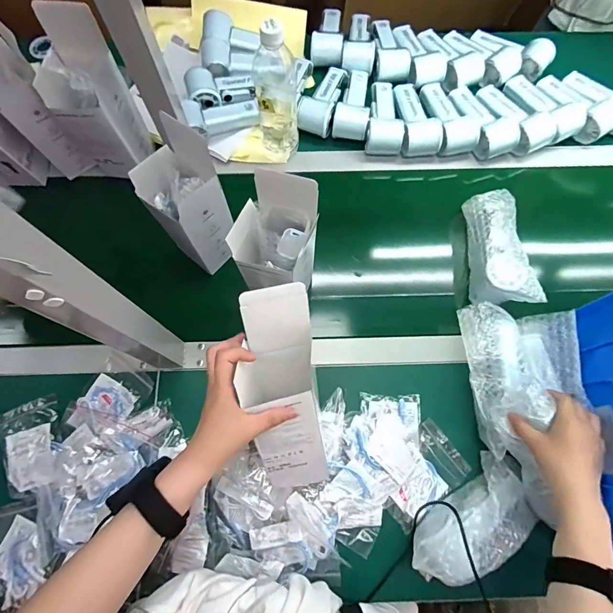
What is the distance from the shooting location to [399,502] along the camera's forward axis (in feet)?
1.643

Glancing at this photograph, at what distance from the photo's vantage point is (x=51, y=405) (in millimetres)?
549

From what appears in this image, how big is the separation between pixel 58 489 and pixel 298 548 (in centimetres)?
31.9

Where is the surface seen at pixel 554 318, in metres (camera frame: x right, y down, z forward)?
(0.336, 0.017, 0.514)

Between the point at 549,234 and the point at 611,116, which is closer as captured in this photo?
the point at 611,116

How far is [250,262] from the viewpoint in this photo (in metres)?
0.468

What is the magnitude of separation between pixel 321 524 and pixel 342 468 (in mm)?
72

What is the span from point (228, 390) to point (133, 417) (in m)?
0.248

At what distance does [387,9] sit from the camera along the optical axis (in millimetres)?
938

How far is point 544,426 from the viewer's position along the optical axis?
0.439 meters

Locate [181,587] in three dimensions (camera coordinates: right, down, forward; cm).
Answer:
(-12.3, 27.7, 37.5)

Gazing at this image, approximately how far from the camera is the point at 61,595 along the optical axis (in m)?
0.305

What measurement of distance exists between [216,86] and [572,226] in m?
0.937

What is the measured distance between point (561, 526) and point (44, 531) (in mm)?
588

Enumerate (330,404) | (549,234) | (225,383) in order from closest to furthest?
(225,383), (330,404), (549,234)

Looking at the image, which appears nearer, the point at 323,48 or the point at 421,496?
the point at 421,496

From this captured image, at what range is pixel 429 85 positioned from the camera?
0.699 metres

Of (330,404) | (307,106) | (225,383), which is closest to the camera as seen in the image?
(225,383)

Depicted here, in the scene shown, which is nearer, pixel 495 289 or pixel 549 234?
pixel 495 289

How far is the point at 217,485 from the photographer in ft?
1.651

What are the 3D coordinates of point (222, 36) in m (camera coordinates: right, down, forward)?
(-0.154, -0.492, 0.692)

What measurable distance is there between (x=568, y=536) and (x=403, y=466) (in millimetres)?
183

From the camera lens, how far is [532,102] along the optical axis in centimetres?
68.3
